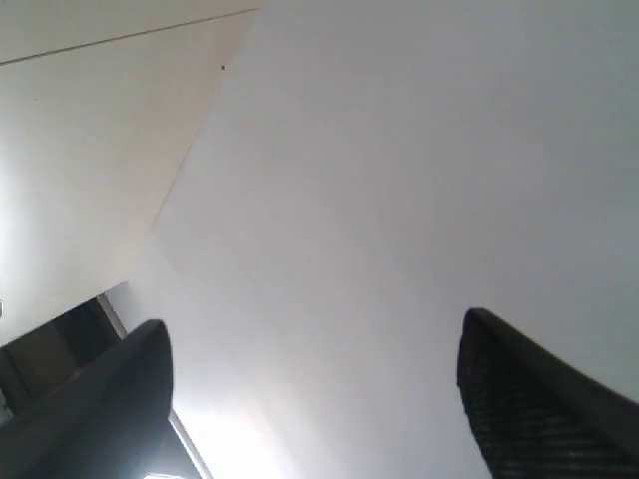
<question>Compute the depth of the spot at pixel (58,179) in camera coordinates.
A: 1304 mm
B: 755 mm</question>
<answer>B</answer>
<question>Checking: how far is the spot at pixel (612,355) from my camera right now?
A: 481 mm
B: 337 mm</question>
<answer>A</answer>
<question>please estimate depth for the spot at pixel (112,209)
A: 1014 mm
B: 1843 mm</question>
<answer>A</answer>
<question>So how far away from us is the spot at pixel (359,242) in this picture?
A: 312 mm
B: 2962 mm
C: 1399 mm
D: 661 mm</question>
<answer>D</answer>
<question>From the camera, how far is the spot at pixel (116,62)?
A: 334 mm
B: 561 mm</question>
<answer>B</answer>
